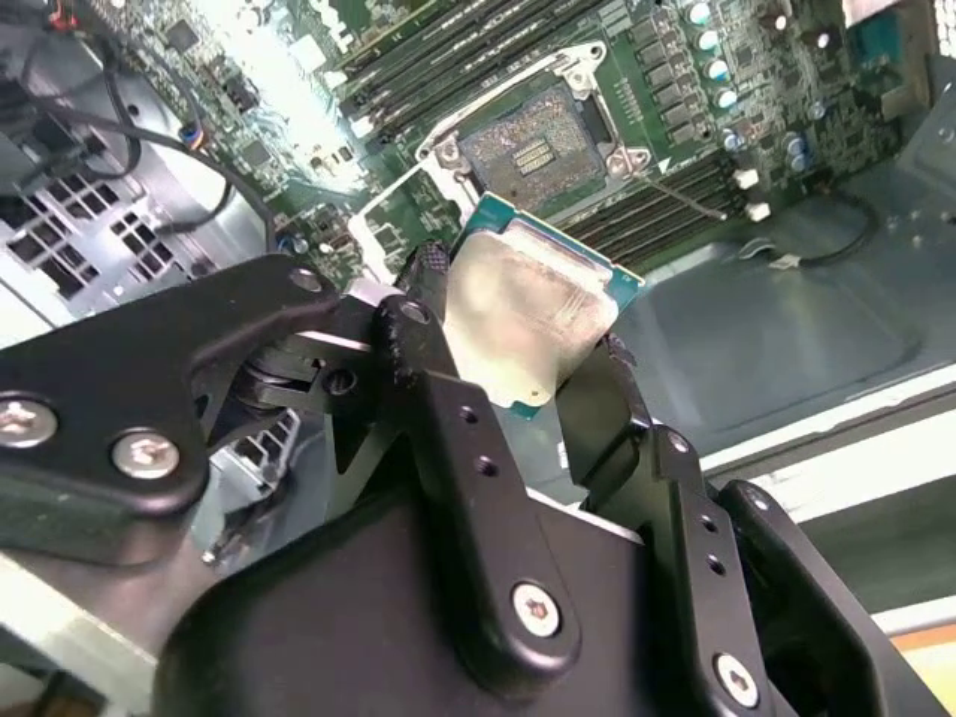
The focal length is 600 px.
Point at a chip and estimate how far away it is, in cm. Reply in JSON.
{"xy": [535, 156], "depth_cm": 29.5}
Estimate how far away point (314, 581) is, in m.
0.060
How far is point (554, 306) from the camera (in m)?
0.142
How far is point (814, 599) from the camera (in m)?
0.092
